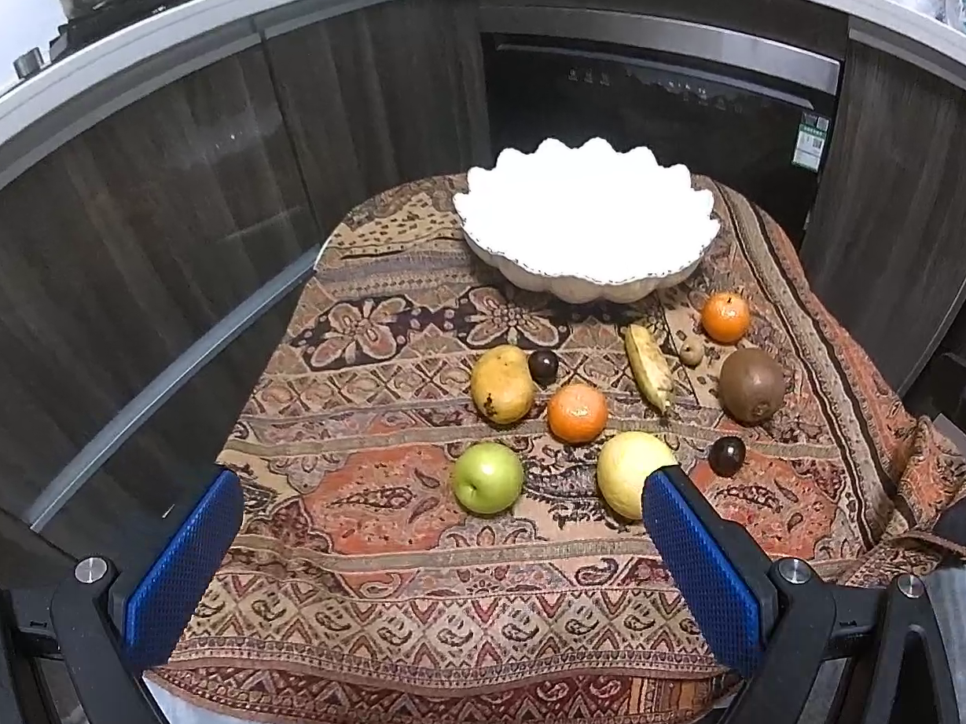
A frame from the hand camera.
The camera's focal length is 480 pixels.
In image terms, which way, left or right, should the gripper shift to go from the mango at (x=501, y=383) over to the small banana at (x=649, y=365)?
right
A card covers exactly one half of the image, left or right. Which half must it be if the brown kiwi at (x=751, y=385) is showing?
left
Which side of centre would the yellow lemon at (x=629, y=469) appear on in a copy of this photo wrongly mirrored left-to-right twice, right or left?
right
